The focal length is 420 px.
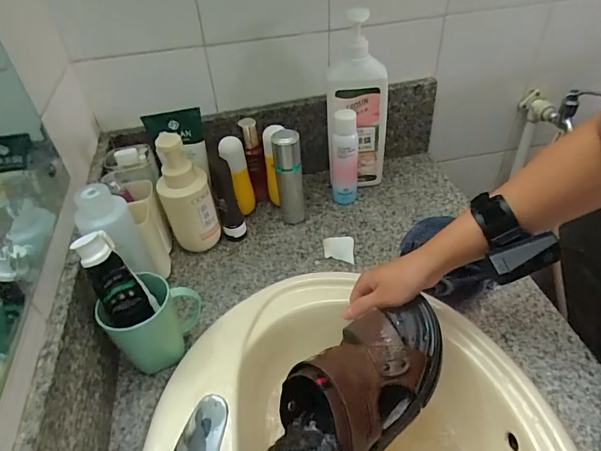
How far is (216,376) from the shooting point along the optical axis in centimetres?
52.4

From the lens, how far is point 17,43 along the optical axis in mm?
584

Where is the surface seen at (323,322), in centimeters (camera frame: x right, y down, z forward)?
(3.3, 14.0, 61.0)

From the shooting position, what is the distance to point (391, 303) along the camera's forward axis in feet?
1.618

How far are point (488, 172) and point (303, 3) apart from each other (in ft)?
1.878

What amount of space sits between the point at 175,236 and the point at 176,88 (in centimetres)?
24.0

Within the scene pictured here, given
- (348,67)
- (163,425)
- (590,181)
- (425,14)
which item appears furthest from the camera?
(425,14)

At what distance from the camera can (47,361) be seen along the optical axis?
398mm

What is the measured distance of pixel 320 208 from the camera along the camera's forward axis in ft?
2.476

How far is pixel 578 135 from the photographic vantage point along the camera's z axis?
1.357ft

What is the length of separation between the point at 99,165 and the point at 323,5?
0.405 m

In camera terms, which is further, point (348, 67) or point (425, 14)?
point (425, 14)

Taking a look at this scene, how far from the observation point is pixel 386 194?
766mm

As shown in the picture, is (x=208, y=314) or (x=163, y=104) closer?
(x=208, y=314)

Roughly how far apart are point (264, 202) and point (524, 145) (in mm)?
584

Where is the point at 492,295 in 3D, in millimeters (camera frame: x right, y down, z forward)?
(269, 98, 591)

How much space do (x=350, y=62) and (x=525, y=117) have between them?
44.7cm

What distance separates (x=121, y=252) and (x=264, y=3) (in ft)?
1.277

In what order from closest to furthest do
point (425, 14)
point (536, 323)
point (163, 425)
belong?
point (163, 425) → point (536, 323) → point (425, 14)

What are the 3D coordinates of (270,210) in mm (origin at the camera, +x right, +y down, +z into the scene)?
(-55, -28, 758)

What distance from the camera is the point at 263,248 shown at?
69.7cm

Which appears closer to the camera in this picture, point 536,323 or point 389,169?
point 536,323

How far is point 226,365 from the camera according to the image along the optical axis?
53.5 cm
